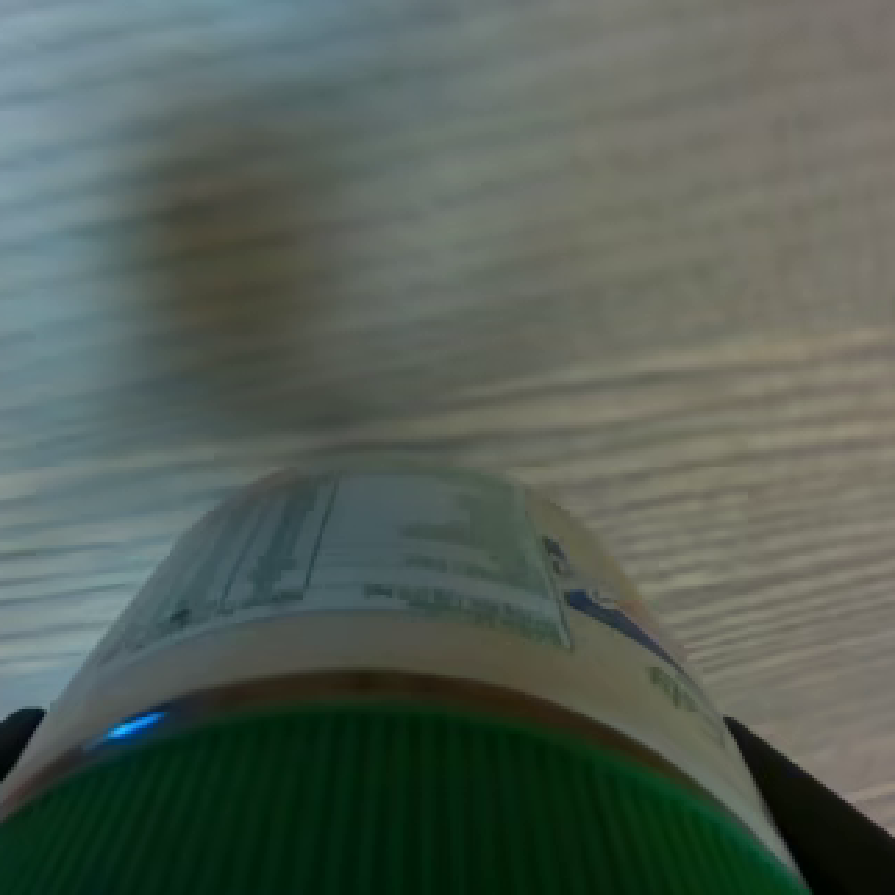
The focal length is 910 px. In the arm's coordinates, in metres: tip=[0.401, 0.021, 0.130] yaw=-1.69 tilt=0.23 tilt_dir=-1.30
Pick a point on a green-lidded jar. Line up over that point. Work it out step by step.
Green-lidded jar: at (382, 735)
Going straight down, the gripper lands at: (270, 393)
Offset right in the picture ≈ -0.006 m, ignoring height (the point only appears right of the landing spot because of the viewpoint)
Offset up in the picture ≈ 0.024 m, ignoring height (the point only appears below the landing spot because of the viewpoint)
Picture right, in the arm's axes = (cos(yaw), sin(yaw)) = (cos(-1.69), sin(-1.69)) = (-0.119, -0.993)
Picture up, in the arm's axes = (-sin(yaw), cos(yaw)) = (0.993, -0.119)
Move = offset right × picture right + offset up × picture up = -0.006 × (-0.119, -0.993) + 0.024 × (0.993, -0.119) = (0.025, 0.003) m
New position = tip + move = (0.401, 0.021) + (0.025, 0.003) = (0.426, 0.024) m
Length of the move = √(0.025² + 0.003²) = 0.025 m
Already lined up (within 0.02 m)? 0.025 ≥ 0.02, so no
